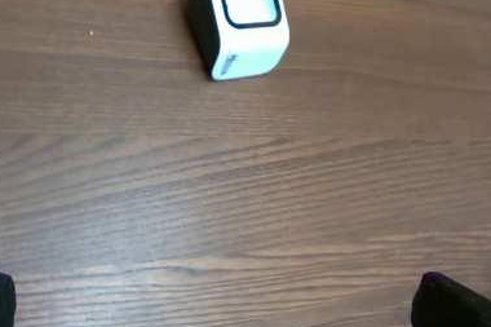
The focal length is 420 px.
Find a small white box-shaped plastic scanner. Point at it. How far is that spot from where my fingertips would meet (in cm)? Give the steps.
Where the fingertips would meet: at (205, 290), depth ≈ 9.5 cm
Small white box-shaped plastic scanner: at (238, 20), depth ≈ 43.0 cm
Ahead = object depth - fingertip depth = 43.0 - 9.5 = 33.5 cm
Right of the fingertips ≈ 3.1 cm
Down from the fingertips ≈ -15.8 cm
Distance = sqrt(ahead^2 + right^2 + down^2) = sqrt(33.5^2 + 3.1^2 + (-15.8)^2) = 37.2 cm
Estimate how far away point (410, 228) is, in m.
0.481
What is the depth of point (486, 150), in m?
0.594
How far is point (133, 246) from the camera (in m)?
0.361
